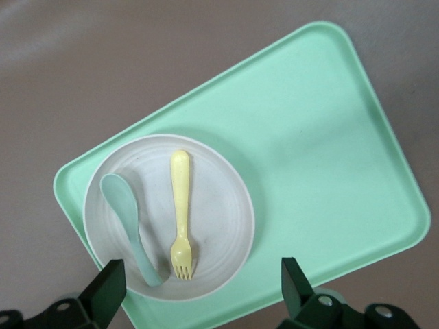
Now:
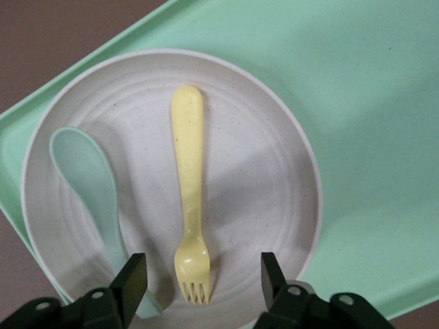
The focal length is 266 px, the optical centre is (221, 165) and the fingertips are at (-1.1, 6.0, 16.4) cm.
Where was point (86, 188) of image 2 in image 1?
[119, 207]
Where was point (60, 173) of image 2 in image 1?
[105, 198]
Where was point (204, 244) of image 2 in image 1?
[188, 243]
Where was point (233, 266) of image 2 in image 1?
[206, 257]
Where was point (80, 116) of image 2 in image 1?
[117, 165]
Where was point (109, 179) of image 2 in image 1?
[133, 202]
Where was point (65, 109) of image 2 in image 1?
[108, 162]
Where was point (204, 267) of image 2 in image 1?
[188, 257]
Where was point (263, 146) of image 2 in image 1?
[225, 186]
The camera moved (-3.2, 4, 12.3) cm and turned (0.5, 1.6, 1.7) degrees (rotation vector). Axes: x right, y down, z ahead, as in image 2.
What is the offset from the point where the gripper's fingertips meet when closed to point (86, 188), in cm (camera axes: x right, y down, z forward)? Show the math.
In image 1: (119, 207)
Lens distortion: small
Without the rotation = (119, 207) rotated by (-0.5, -1.6, -1.7) degrees = (112, 213)
Parallax in x = 112 - 86 = 26 px
Pixels from centre = 112 - 221 = -109 px
Depth = (focal length × move right - pixels from centre × move ahead) / parallax = (266 × (-3.2) - (-109) × 12.3) / 26 = (-851.2 - (-1340.7)) / 26 = 489.5 / 26 = 18.8 cm
Right of the camera = (x - centre x) × depth / focal length = (86 - 221) × 18.8 / 266 = -9.5 cm
Down from the camera = (y - centre y) × depth / focal length = (188 - 165) × 18.8 / 266 = 1.6 cm
Offset = (right, down, depth) - fingertips = (-9.5, 1.6, 18.8) - (-1.1, 6.0, 16.4) = (-8.4, -4.4, 2.4) cm
Would closing now pinch that exact spot? no
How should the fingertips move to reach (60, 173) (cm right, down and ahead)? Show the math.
In image 1: (105, 198)
Lens distortion: small
Without the rotation = (105, 198) rotated by (-0.5, -1.6, -1.7) degrees = (97, 204)
Parallax in x = 97 - 60 = 37 px
Pixels from centre = 97 - 221 = -124 px
Depth = (focal length × move right - pixels from centre × move ahead) / parallax = (266 × (-3.2) - (-124) × 12.3) / 37 = (-851.2 - (-1525.2)) / 37 = 674 / 37 = 18.2 cm
Right of the camera = (x - centre x) × depth / focal length = (60 - 221) × 18.2 / 266 = -11.0 cm
Down from the camera = (y - centre y) × depth / focal length = (173 - 165) × 18.2 / 266 = 0.5 cm
Offset = (right, down, depth) - fingertips = (-11.0, 0.5, 18.2) - (-1.1, 6.0, 16.4) = (-9.9, -5.5, 1.8) cm
Would closing now pinch that exact spot? no
